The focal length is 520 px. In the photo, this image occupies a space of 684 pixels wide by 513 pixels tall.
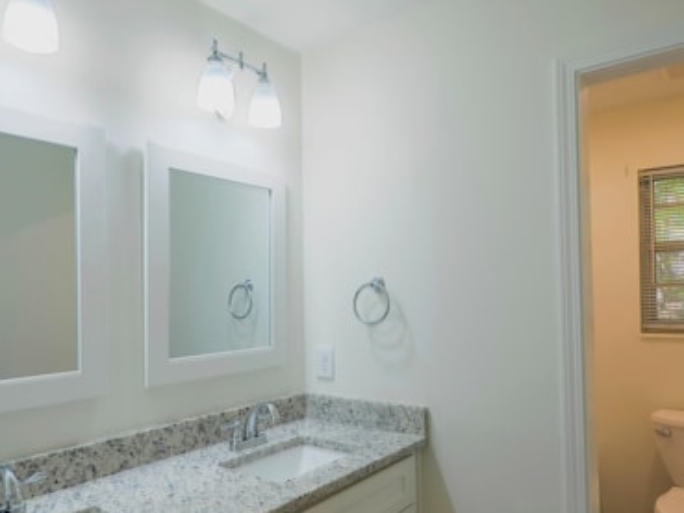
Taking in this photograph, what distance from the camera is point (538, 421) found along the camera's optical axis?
159 cm

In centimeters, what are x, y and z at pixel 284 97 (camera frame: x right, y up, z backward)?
(-23, 64, -211)

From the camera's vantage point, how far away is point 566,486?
152 centimetres

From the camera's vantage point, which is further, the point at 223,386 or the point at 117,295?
the point at 223,386

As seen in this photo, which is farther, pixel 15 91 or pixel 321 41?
pixel 321 41

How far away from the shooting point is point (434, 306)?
5.93 ft

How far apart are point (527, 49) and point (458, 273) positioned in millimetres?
746

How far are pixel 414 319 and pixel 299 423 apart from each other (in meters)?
0.62

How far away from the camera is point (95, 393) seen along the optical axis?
4.68 ft

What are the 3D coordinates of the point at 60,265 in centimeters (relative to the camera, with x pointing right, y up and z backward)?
(-76, -3, -140)

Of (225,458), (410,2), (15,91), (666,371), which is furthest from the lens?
(666,371)

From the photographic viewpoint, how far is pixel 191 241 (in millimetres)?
1739

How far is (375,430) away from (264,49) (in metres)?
1.51

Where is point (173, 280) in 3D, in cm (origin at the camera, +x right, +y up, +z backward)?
(-54, -8, -166)

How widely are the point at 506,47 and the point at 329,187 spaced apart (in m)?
0.81

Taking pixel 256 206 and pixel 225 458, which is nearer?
pixel 225 458

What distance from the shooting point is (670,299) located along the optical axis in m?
2.69

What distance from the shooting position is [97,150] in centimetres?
147

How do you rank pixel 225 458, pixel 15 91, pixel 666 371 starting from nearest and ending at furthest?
pixel 15 91
pixel 225 458
pixel 666 371

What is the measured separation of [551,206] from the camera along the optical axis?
159cm

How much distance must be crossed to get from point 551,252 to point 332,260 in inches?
32.7

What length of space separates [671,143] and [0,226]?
9.73 feet

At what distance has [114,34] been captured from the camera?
156 cm
